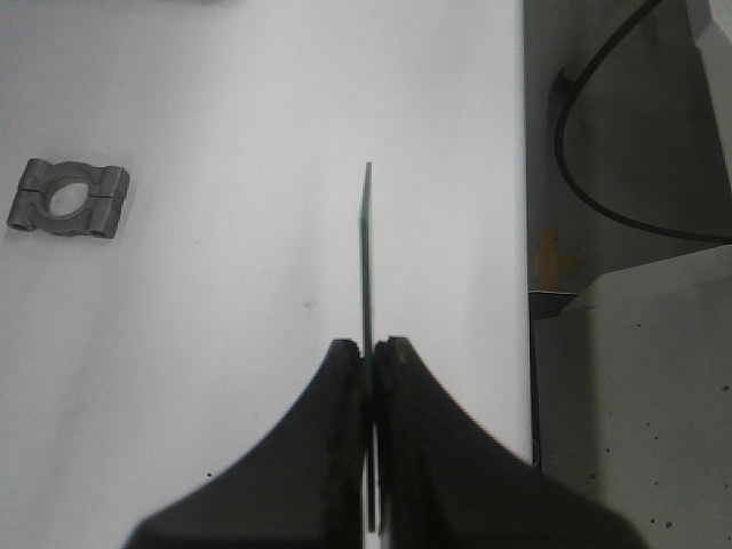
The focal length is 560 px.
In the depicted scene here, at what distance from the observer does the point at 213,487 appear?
6.6 centimetres

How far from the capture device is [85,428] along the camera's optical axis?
0.858 ft

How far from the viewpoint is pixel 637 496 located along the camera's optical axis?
610 millimetres

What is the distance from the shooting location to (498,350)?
0.278 metres

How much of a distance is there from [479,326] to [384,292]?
51 millimetres

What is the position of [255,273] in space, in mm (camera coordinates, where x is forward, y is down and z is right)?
(291, 13, -58)

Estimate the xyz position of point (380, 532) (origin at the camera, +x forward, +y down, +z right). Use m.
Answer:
(0.101, 0.050, 0.002)

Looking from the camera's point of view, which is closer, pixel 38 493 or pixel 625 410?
pixel 38 493

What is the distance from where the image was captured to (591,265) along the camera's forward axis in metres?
1.134

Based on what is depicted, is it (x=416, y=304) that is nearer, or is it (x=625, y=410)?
(x=416, y=304)

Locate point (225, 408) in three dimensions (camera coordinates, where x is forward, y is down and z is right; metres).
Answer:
(0.266, 0.075, -0.066)

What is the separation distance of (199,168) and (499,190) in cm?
16.7

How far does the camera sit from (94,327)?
10.97 inches

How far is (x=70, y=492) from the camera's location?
25.2cm

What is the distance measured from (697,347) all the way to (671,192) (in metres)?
0.754

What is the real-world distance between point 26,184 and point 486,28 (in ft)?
0.917

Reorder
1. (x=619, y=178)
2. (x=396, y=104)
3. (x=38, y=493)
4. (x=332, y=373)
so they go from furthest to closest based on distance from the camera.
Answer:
(x=619, y=178) > (x=396, y=104) > (x=38, y=493) > (x=332, y=373)

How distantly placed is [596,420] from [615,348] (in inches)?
3.67

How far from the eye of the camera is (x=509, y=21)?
35.8 cm

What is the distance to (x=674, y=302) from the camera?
0.613m

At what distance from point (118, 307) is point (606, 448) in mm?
599

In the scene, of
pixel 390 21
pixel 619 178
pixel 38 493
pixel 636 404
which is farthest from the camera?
pixel 619 178

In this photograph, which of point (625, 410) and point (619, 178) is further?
point (619, 178)
